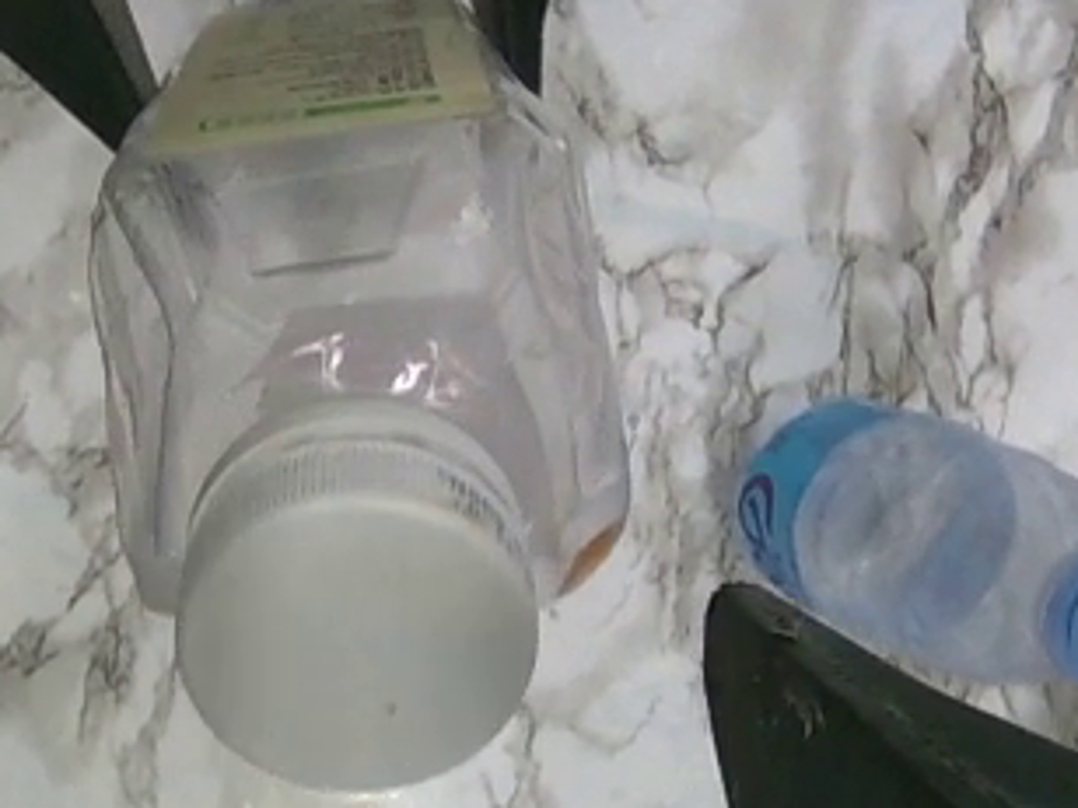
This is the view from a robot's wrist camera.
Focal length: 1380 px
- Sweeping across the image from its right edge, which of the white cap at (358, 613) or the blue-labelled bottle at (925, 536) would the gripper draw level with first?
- The blue-labelled bottle.
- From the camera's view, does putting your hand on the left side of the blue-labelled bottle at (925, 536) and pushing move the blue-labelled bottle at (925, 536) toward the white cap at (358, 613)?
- No.
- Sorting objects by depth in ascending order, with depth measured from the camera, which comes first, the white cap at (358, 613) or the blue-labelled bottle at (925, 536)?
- The white cap.
